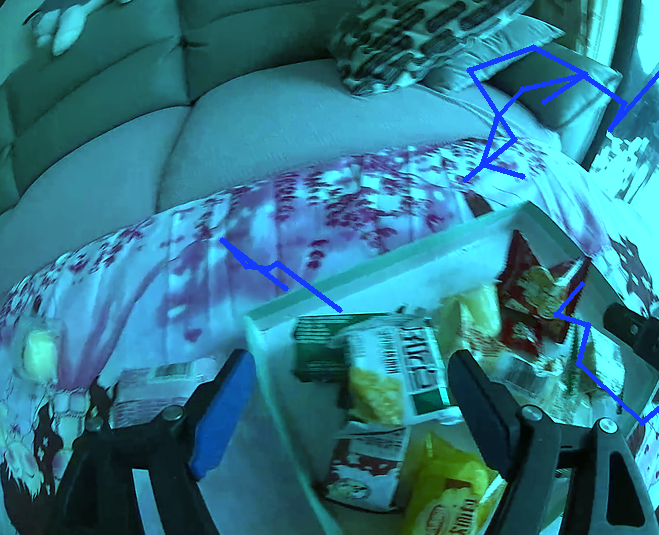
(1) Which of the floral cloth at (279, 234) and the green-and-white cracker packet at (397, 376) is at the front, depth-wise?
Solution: the green-and-white cracker packet
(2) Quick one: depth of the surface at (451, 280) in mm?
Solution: about 235 mm
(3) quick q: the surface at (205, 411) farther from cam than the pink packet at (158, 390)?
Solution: no
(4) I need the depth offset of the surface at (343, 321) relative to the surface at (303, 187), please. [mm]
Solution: about -130 mm
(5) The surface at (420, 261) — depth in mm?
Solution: about 243 mm
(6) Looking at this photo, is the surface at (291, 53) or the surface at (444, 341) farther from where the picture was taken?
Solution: the surface at (291, 53)
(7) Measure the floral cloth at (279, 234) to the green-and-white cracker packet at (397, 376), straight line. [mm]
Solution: about 184 mm
